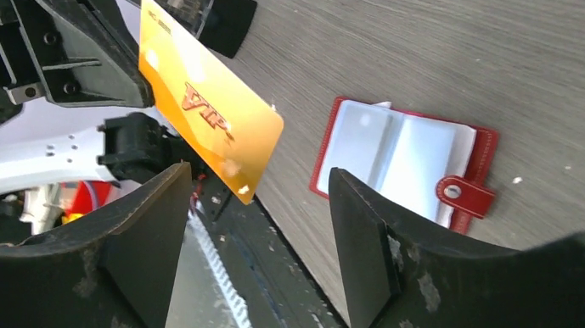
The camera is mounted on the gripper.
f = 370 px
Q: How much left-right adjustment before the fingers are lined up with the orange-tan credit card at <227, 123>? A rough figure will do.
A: Estimate: 0.01 m left.
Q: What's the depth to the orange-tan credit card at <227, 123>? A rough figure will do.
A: About 0.15 m.
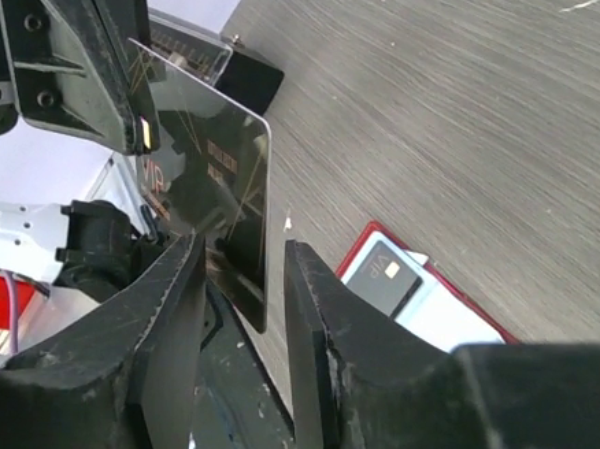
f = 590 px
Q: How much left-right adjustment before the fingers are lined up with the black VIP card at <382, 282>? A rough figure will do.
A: Estimate: 0.10 m right.
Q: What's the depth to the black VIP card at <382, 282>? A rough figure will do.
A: About 0.44 m.
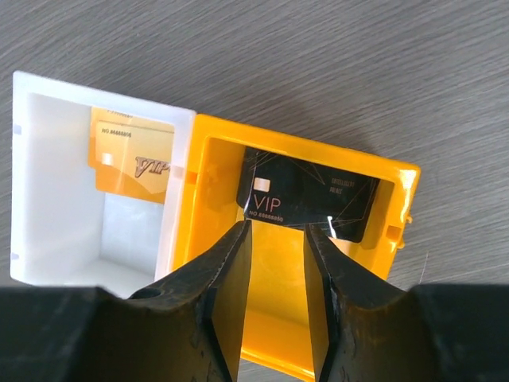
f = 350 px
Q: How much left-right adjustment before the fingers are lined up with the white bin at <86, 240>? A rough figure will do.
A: Estimate: 0.16 m left.
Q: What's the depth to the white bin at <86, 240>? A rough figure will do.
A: About 0.29 m.
